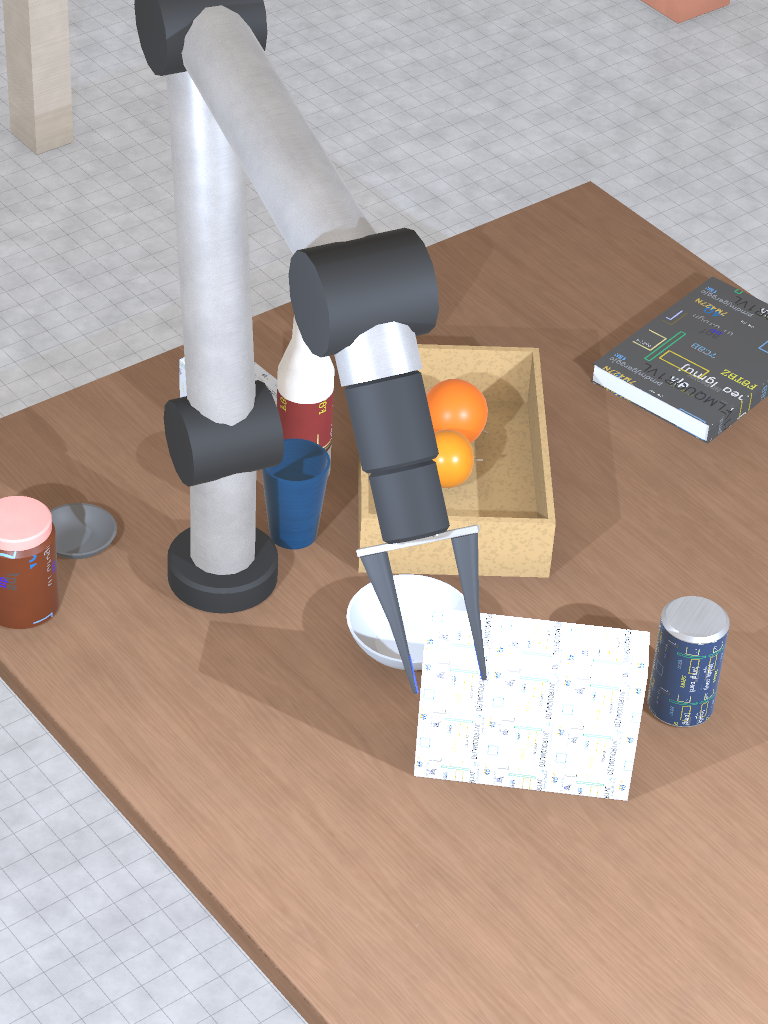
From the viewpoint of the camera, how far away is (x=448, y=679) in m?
2.261

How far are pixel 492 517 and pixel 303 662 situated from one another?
9.85 inches

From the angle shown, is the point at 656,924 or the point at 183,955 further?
the point at 183,955

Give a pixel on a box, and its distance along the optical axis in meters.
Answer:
(531, 704), 2.270 meters

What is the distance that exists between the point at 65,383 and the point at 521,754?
217.0cm

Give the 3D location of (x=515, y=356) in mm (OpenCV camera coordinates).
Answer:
(147, -174, 2751)

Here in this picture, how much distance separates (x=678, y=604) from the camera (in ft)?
7.781

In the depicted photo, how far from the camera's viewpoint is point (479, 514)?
2642 millimetres

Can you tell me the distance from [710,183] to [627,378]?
7.215 ft

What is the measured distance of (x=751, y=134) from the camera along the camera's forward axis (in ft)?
16.581

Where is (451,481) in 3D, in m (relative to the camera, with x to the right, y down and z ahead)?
(0.073, -0.033, 2.642)

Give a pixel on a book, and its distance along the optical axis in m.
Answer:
(695, 361), 2.829 m

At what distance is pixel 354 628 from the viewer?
8.078 feet

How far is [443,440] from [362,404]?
69.0 cm

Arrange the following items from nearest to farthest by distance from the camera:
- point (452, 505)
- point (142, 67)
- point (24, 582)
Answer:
point (24, 582) < point (452, 505) < point (142, 67)

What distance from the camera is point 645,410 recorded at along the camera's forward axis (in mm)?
2797

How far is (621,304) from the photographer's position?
9.685 feet

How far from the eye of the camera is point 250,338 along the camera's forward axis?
2.353m

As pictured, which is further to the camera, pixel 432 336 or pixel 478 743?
pixel 432 336
